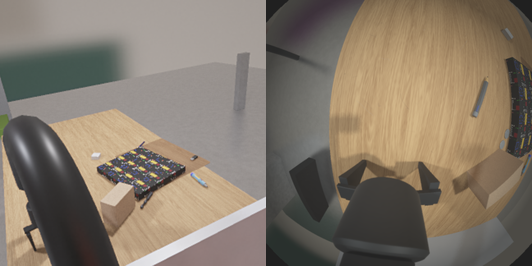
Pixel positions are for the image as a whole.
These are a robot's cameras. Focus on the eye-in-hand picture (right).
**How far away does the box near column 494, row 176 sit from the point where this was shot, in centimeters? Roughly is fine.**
Roughly 12cm.

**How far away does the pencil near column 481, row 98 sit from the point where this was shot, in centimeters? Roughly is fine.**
Roughly 14cm.

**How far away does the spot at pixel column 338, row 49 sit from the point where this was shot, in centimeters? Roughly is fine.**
Roughly 67cm.

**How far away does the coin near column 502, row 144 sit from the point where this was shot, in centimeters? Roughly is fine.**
Roughly 16cm.

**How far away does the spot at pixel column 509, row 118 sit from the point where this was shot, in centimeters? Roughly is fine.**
Roughly 15cm.

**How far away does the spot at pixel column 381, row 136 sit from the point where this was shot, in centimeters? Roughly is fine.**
Roughly 16cm.

